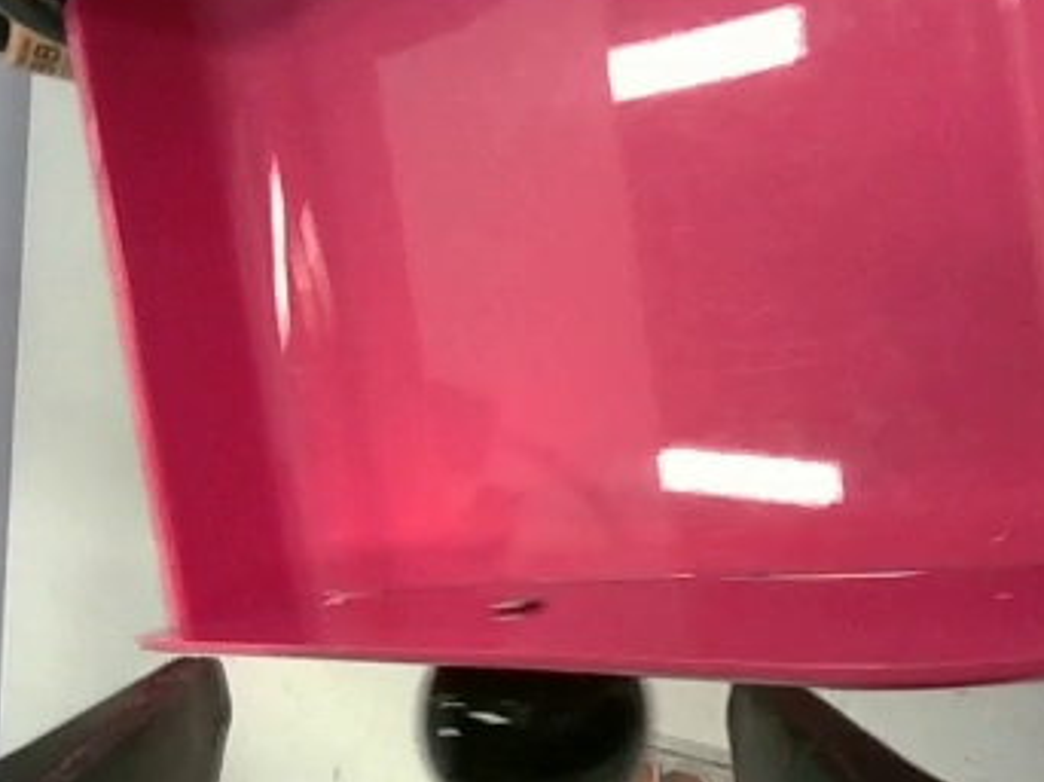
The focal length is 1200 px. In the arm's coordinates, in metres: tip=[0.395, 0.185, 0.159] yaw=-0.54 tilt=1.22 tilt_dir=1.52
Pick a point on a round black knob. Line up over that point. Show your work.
Round black knob: at (526, 749)
Spot straight below the gripper: (551, 691)
Error right in the image ≈ -0.004 m
Error up in the image ≈ -0.008 m
Image right, in the arm's axes = (cos(yaw), sin(yaw)) = (cos(-0.54), sin(-0.54)) = (0.858, -0.514)
Image up, in the arm's axes = (-sin(yaw), cos(yaw)) = (0.514, 0.858)
Move = error right × image right + error up × image up = -0.004 × (0.858, -0.514) + (-0.008) × (0.514, 0.858) = (-0.008, -0.005) m
Goal = tip + move = (0.395, 0.185) + (-0.008, -0.005) = (0.387, 0.180) m
Distance to move = √((-0.008)² + (-0.005)²) = 0.009 m
Lined up before the move (within 0.02 m)? 0.009 < 0.02, so yes
